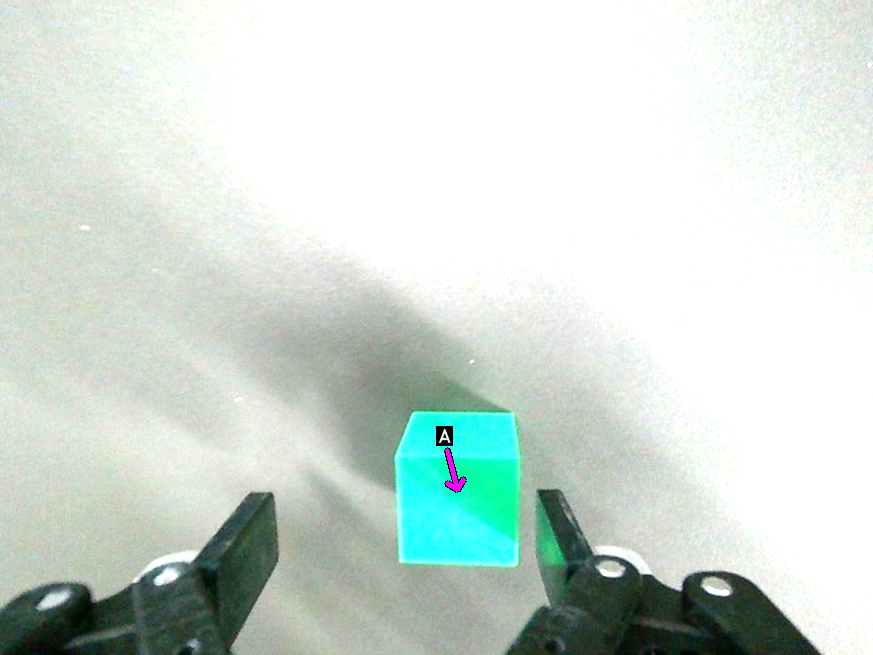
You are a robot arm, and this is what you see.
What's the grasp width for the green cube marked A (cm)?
3.4 cm
